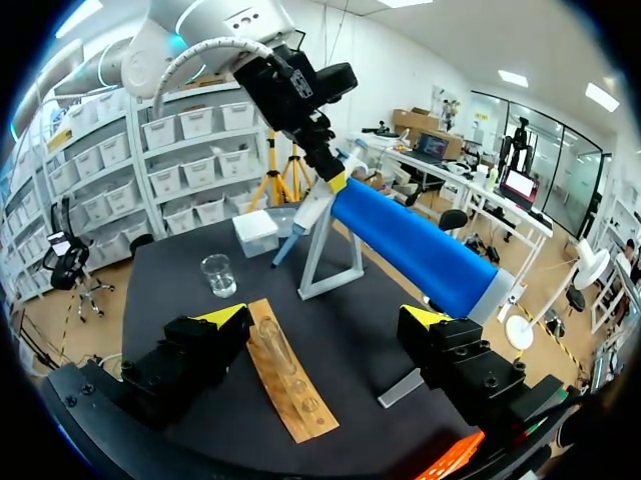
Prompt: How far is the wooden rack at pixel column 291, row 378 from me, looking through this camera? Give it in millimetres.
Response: 230 millimetres

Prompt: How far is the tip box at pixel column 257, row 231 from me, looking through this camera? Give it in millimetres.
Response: 546 millimetres

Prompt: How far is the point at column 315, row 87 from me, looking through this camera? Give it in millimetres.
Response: 169 millimetres

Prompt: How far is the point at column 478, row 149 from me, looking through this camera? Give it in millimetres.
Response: 2816 millimetres

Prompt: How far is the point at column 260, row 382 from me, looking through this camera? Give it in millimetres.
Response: 285 millimetres

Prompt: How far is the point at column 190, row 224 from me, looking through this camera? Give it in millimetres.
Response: 1696 millimetres

